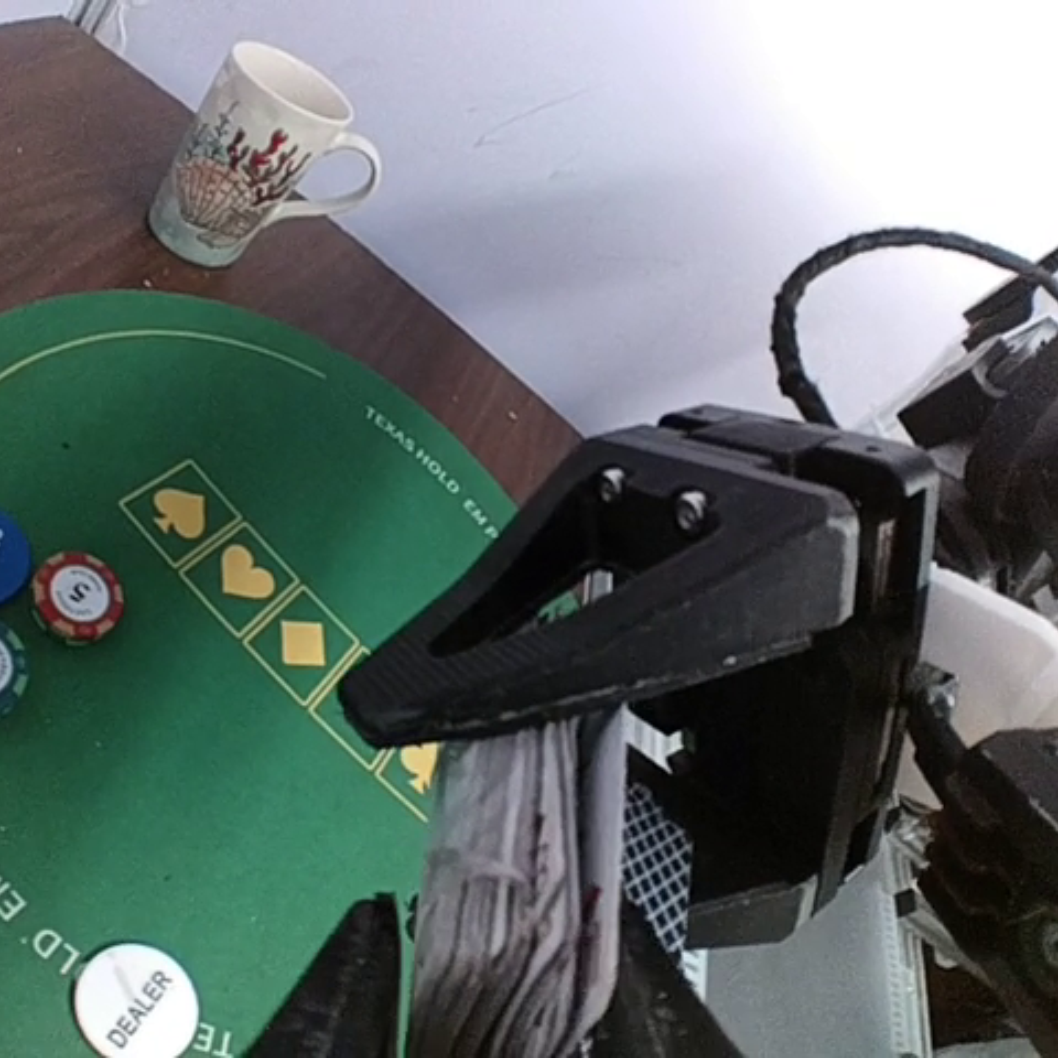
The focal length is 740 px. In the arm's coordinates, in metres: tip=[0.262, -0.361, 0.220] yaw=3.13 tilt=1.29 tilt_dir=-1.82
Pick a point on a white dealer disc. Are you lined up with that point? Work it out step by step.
White dealer disc: at (137, 1001)
Where the gripper would land if it went straight down: (128, 1009)
Error right in the picture ≈ 0.003 m
Error up in the picture ≈ 0.004 m
Picture right, in the arm's axes = (cos(yaw), sin(yaw)) = (cos(3.13), sin(3.13)) = (-1.000, 0.012)
Picture up, in the arm's axes = (-sin(yaw), cos(yaw)) = (-0.012, -1.000)
Move = error right * picture right + error up * picture up = 0.003 * (-1.000, 0.012) + 0.004 * (-0.012, -1.000) = (-0.003, -0.004) m
Target = tip + move = (0.262, -0.361) + (-0.003, -0.004) = (0.259, -0.365) m
Length of the move = sqrt((-0.003)^2 + (-0.004)^2) = 0.005 m
Lined up (within 0.02 m)? 0.005 < 0.02, so yes
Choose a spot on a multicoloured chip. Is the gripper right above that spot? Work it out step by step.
Multicoloured chip: at (78, 594)
Where the gripper would land if it went straight down: (128, 1009)
Error right in the picture ≈ -0.068 m
Error up in the picture ≈ 0.152 m
Picture right, in the arm's axes = (cos(yaw), sin(yaw)) = (cos(3.13), sin(3.13)) = (-1.000, 0.012)
Picture up, in the arm's axes = (-sin(yaw), cos(yaw)) = (-0.012, -1.000)
Move = error right * picture right + error up * picture up = -0.068 * (-1.000, 0.012) + 0.152 * (-0.012, -1.000) = (0.066, -0.153) m
Target = tip + move = (0.262, -0.361) + (0.066, -0.153) = (0.328, -0.514) m
Length of the move = sqrt(0.066^2 + (-0.153)^2) = 0.167 m
Lined up (within 0.02 m)? 0.167 >= 0.02, so no
